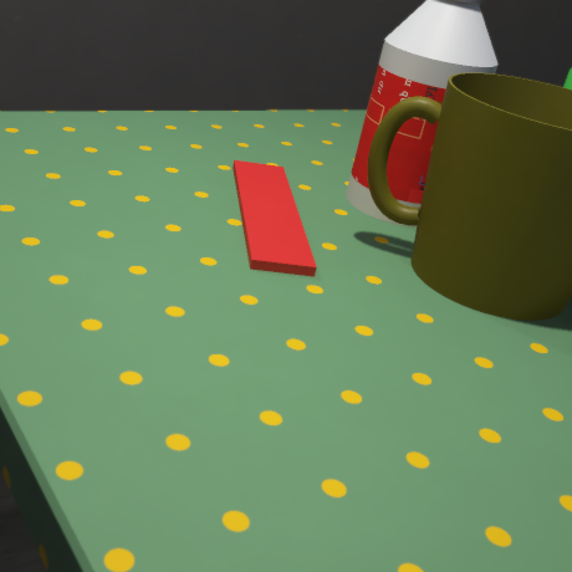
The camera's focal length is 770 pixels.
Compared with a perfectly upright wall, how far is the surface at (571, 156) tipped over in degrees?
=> 3°
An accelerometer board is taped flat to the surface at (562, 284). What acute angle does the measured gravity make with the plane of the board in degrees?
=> 6°
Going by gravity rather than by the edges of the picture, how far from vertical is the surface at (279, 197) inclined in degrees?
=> 90°
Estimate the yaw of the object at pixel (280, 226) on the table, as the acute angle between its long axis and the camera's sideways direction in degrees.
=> 83°
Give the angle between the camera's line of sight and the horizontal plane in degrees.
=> 27°
